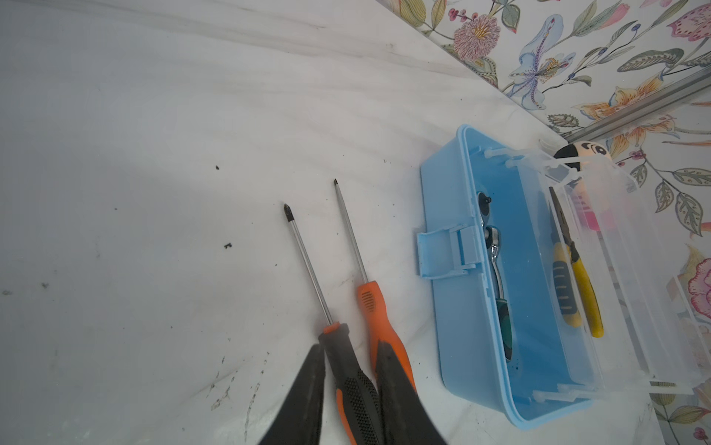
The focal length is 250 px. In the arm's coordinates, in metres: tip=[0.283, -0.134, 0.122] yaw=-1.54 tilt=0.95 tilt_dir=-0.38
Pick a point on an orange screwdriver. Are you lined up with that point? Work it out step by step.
Orange screwdriver: pixel (371, 302)
Where the gripper would land if lowered vertically: (275, 342)
Error right in the picture ≈ 0.074 m
Error up in the picture ≈ 0.028 m
Picture right, in the arm's axes = (cos(yaw), sin(yaw)) = (cos(-1.54), sin(-1.54)) = (0.031, -1.000)
Picture up, in the arm's axes = (-sin(yaw), cos(yaw)) = (1.000, 0.031)
Move = error right × picture right + error up × picture up = 0.074 × (0.031, -1.000) + 0.028 × (1.000, 0.031) = (0.030, -0.073) m
Target = tip + move = (0.283, -0.134) + (0.030, -0.073) = (0.313, -0.207) m
Length of the move = √(0.030² + (-0.073)²) = 0.079 m
Lined up (within 0.02 m)? 0.079 ≥ 0.02, so no
